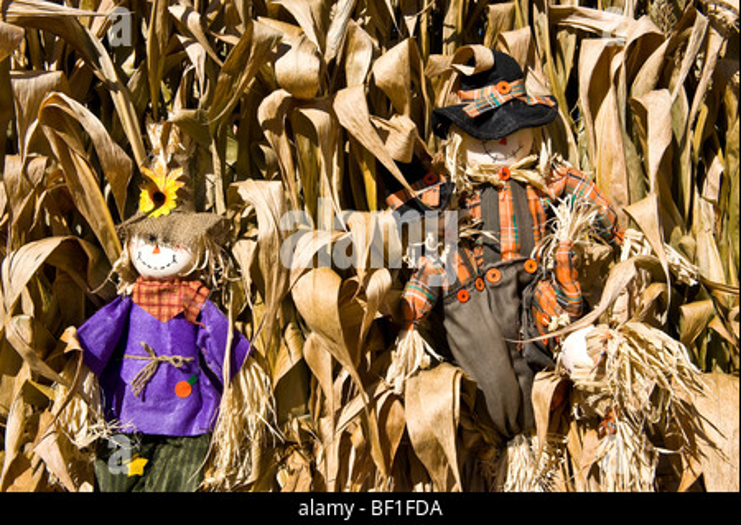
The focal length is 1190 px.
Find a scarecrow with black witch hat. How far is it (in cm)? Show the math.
Location: (496, 241)
Endpoints: (499, 53), (499, 438)
Size in pixels = 438 - 53 = 385 px
Actual size ≈ 60.3 cm
Distance from the camera = focal length * actual size / size in pixels = 1190 * 60.3 / 385 = 186.4 cm
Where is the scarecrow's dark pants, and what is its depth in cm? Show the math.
Location: (493, 344)
Endpoints: (484, 267), (506, 438)
Size in pixels = sqrt((506 - 484)^2 + (438 - 267)^2) = 172 px
Actual size ≈ 26.8 cm
Distance from the camera = focal length * actual size / size in pixels = 1190 * 26.8 / 172 = 185.4 cm
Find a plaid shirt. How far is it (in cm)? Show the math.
Location: (549, 288)
Endpoints: (404, 305), (611, 208)
Size in pixels = sqrt((611 - 404)^2 + (305 - 208)^2) = 229 px
Actual size ≈ 35.6 cm
Distance from the camera = focal length * actual size / size in pixels = 1190 * 35.6 / 229 = 185.0 cm
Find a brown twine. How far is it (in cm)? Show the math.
Location: (152, 366)
Endpoints: (132, 380), (191, 357)
Size in pixels = sqrt((191 - 132)^2 + (380 - 357)^2) = 63 px
Actual size ≈ 10.0 cm
Distance from the camera = focal length * actual size / size in pixels = 1190 * 10.0 / 63 = 188.9 cm
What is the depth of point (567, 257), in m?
1.803
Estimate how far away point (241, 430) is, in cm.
188.3
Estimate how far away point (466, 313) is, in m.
1.858
